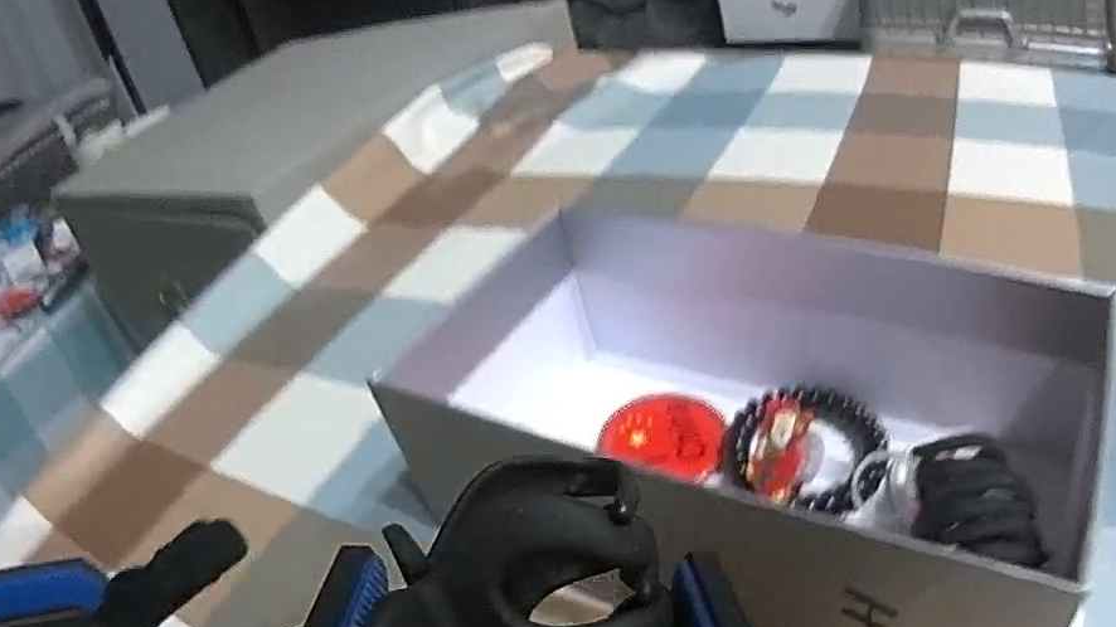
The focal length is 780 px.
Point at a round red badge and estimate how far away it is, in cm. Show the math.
Position in the image: (670, 434)
Endpoints: (612, 415), (719, 447)
Size in the image = √((719 − 612)² + (447 − 415)²) = 112 px
Actual size ≈ 3.7 cm
Depth = focal length × actual size ÷ size in the image = 780 × 3.7 ÷ 112 = 25.8 cm
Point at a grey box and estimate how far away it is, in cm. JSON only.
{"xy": [607, 309], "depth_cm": 27.5}
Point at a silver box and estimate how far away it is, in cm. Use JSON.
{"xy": [928, 1], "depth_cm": 111.8}
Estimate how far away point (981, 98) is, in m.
0.390
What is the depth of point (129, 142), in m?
0.708
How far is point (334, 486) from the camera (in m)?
0.278
